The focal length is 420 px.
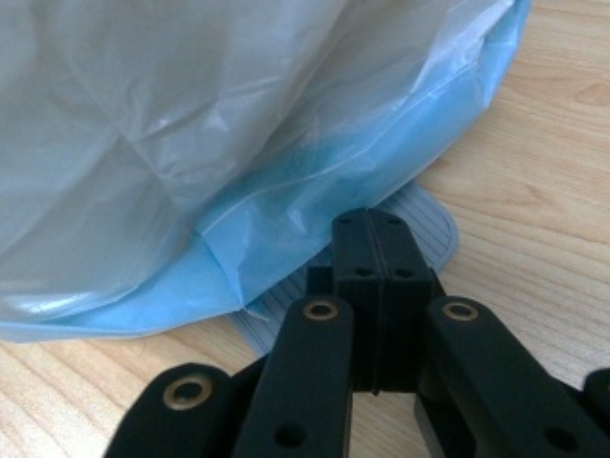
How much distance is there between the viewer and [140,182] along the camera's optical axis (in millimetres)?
70

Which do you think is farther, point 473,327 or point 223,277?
point 223,277

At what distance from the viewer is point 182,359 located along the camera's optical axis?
120 mm

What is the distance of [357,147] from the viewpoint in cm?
10.4

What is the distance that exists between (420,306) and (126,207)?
54mm

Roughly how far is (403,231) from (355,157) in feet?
0.082

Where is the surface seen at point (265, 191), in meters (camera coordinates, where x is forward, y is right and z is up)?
(0.097, -0.009, 0.009)

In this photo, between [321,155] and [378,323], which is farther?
[321,155]

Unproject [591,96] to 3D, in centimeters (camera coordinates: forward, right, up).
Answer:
(15.6, 11.2, 5.2)

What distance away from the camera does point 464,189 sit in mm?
139

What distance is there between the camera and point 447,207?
13.6cm

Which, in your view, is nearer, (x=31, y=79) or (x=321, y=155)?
(x=31, y=79)

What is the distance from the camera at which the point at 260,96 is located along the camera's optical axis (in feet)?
0.214

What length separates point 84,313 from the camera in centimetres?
8.2

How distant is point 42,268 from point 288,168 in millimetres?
55

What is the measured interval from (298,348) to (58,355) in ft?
0.325

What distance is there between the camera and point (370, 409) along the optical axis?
0.105 m

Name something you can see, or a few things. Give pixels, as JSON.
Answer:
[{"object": "clear blue-edged bag", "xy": [157, 123]}]
